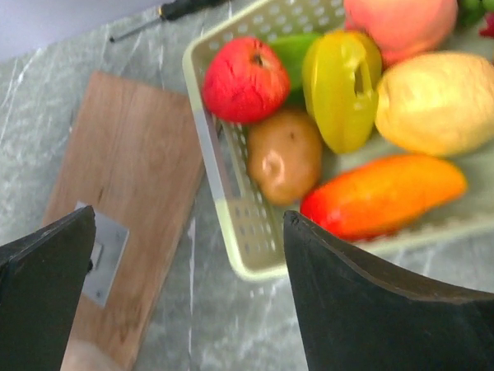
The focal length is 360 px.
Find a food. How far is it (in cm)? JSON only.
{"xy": [341, 72], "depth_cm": 25.9}
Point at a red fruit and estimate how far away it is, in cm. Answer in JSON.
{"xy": [246, 86], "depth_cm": 27.2}
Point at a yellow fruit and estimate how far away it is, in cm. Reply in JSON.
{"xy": [447, 109], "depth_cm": 22.1}
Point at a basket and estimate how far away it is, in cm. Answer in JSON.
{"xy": [300, 8], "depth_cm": 29.5}
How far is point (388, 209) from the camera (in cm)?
24.3
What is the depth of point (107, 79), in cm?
47.3
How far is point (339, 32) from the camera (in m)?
0.26
